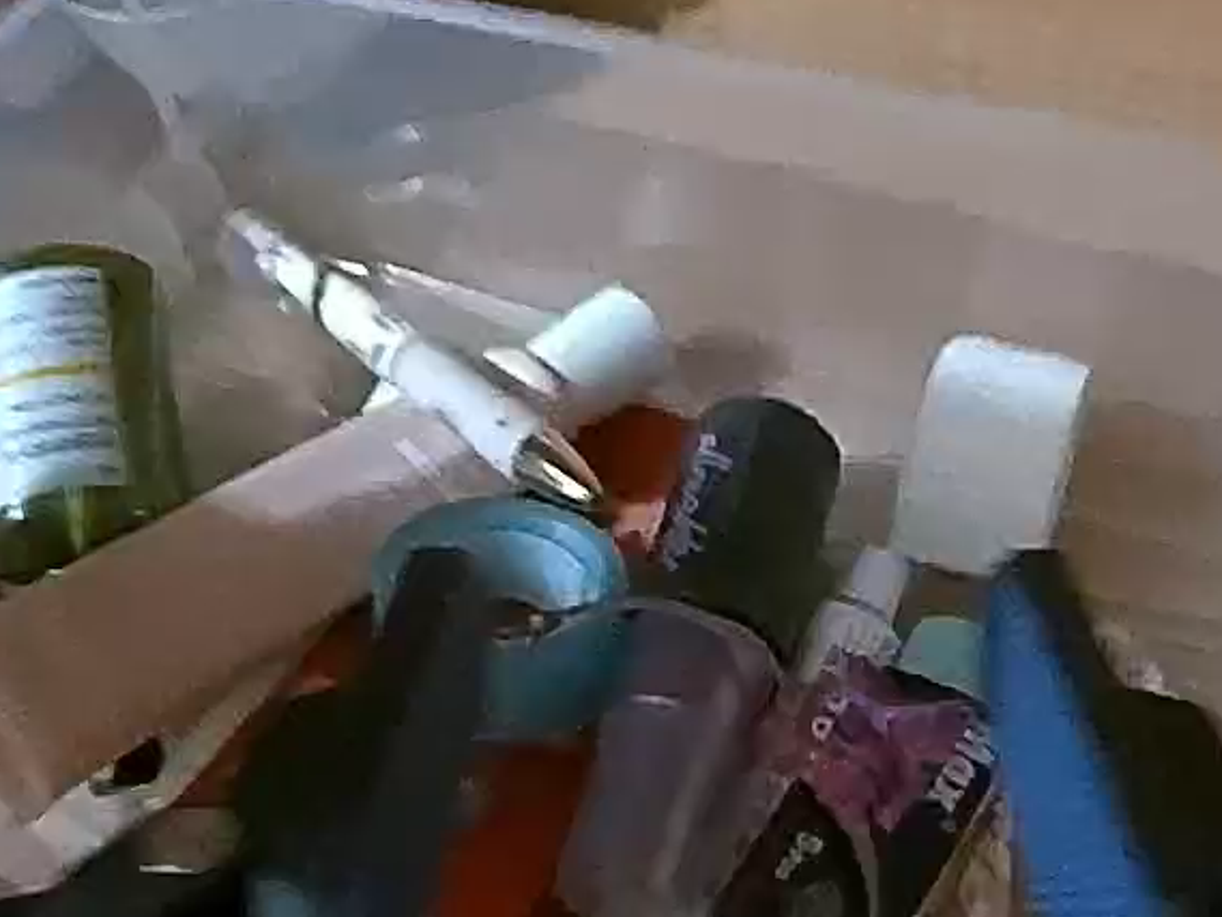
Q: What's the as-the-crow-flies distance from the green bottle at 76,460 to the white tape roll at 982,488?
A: About 0.147 m apart.
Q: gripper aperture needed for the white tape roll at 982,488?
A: Somewhere near 0.025 m.
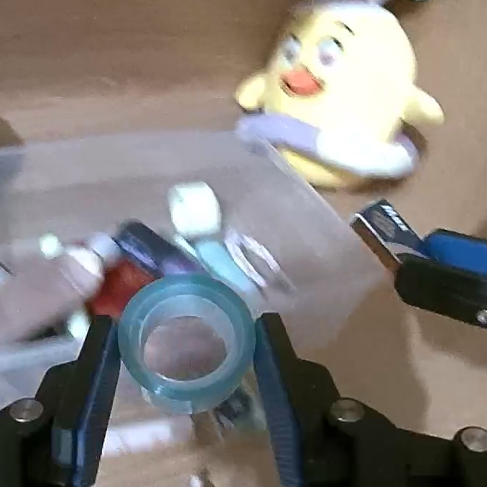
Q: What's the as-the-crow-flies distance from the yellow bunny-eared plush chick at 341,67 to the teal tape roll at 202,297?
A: About 0.286 m apart.
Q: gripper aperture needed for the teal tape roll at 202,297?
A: Somewhere near 0.038 m.
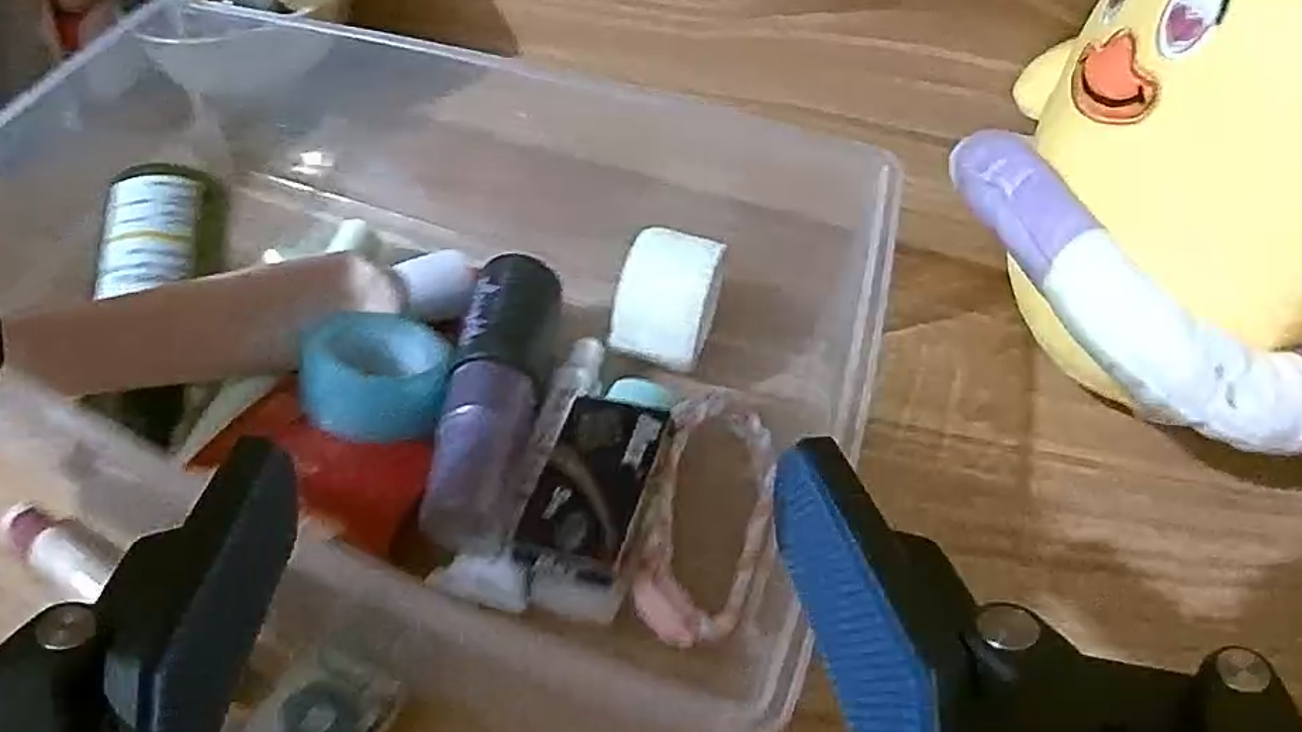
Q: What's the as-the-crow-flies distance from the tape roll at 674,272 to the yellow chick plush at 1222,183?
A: About 0.155 m apart.
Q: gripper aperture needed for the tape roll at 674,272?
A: Somewhere near 0.029 m.
